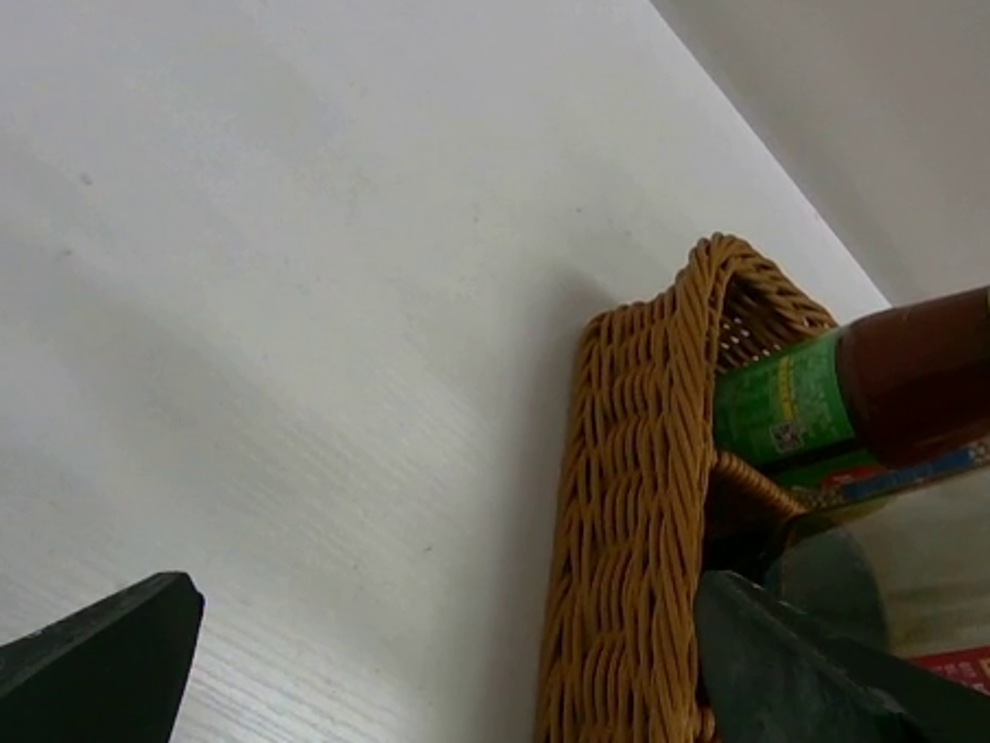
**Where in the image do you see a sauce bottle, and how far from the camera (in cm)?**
(947, 366), 25.4 cm

